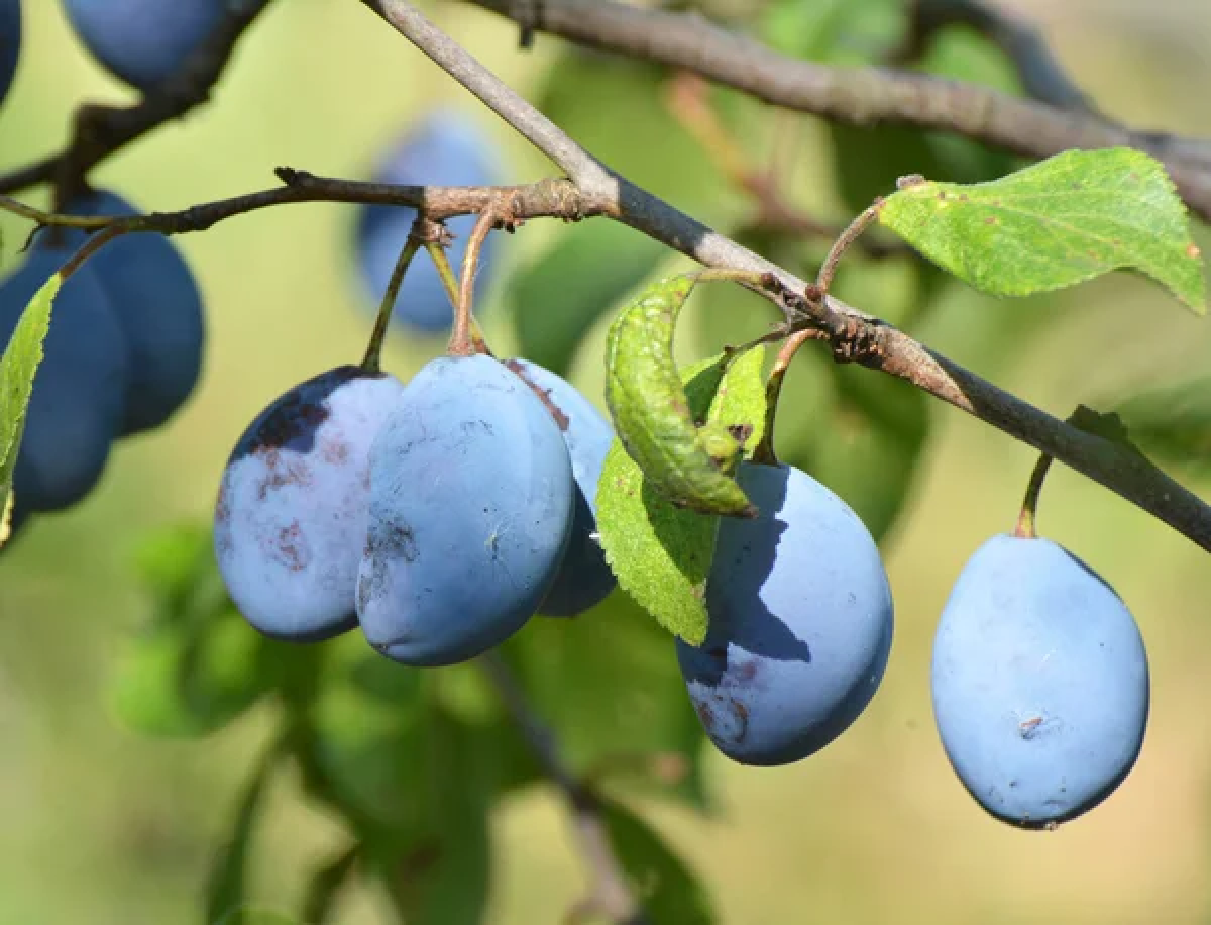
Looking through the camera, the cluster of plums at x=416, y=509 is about 0.319 m away.
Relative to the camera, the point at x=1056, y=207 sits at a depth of 0.310 m.
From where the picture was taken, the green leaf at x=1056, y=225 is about 0.306 m away.
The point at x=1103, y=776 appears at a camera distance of 0.335 m.
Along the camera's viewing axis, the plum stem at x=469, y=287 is 0.334 m out.
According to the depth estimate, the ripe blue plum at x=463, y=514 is 0.318 m from the camera.
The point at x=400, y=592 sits 0.320 m from the camera.
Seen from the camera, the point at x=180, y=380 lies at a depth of 0.402 m.
